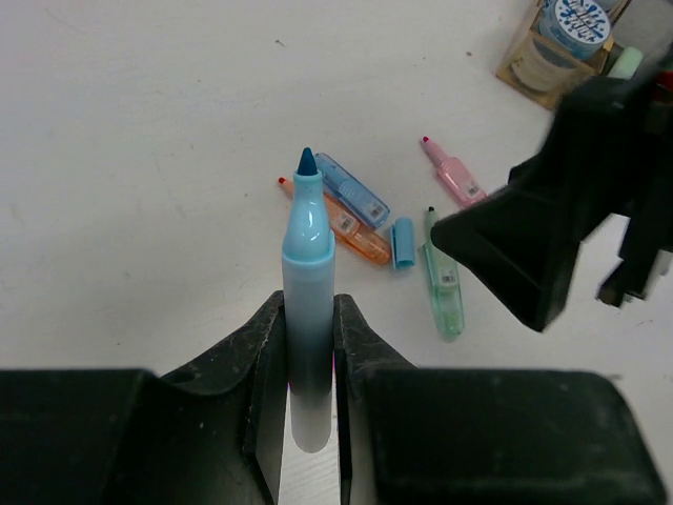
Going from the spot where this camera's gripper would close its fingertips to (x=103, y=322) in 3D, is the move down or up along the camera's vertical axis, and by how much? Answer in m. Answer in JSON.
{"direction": "down", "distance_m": 0.032}

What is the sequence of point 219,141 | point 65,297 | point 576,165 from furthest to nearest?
point 219,141
point 65,297
point 576,165

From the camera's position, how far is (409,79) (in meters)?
0.419

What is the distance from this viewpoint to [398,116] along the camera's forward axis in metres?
0.404

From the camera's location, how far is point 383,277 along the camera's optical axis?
355 millimetres

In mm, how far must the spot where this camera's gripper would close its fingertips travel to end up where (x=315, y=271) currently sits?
43

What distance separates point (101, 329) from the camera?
0.300 m

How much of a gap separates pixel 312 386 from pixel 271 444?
0.099 feet

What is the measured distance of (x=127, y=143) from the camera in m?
0.342

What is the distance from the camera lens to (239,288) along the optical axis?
1.077ft

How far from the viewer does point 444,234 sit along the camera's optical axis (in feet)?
0.712

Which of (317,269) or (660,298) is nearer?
(317,269)

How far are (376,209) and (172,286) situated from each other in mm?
178

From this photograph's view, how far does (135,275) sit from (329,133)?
0.209 meters

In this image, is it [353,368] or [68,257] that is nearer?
[353,368]

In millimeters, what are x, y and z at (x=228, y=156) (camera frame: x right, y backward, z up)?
(-86, -357, 87)

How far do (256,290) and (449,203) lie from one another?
197 millimetres

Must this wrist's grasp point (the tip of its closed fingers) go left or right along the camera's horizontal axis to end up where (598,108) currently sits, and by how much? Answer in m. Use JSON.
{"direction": "right", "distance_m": 0.089}

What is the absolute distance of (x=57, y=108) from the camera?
33.8cm

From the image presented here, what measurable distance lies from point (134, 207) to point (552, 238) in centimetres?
29.7

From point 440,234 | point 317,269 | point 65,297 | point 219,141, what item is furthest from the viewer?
point 219,141

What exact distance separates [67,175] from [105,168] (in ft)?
0.093

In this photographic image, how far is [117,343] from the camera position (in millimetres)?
300

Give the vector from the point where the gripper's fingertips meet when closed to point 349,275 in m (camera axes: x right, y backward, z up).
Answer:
(0.023, -0.200, 0.001)

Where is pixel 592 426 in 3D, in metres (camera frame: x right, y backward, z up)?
(0.020, -0.031, -0.013)

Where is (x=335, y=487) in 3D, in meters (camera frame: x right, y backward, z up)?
(0.005, -0.303, -0.171)
